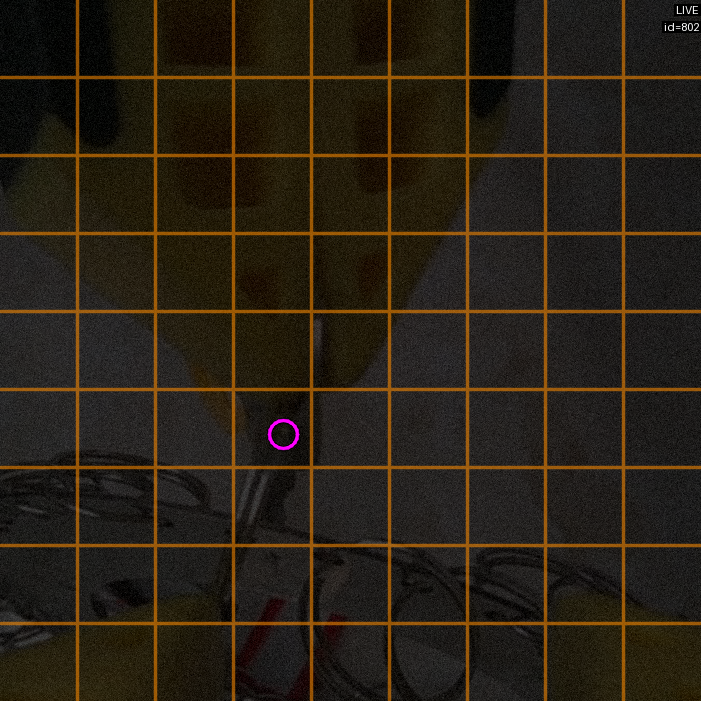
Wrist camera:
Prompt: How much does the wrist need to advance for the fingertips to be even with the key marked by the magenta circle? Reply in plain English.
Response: The fingertips would draw level with the key marked by the magenta circle after a forward move of 1.0 cm.

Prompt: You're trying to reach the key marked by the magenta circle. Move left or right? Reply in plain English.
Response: For alignment with the key marked by the magenta circle, the direction of travel is left.

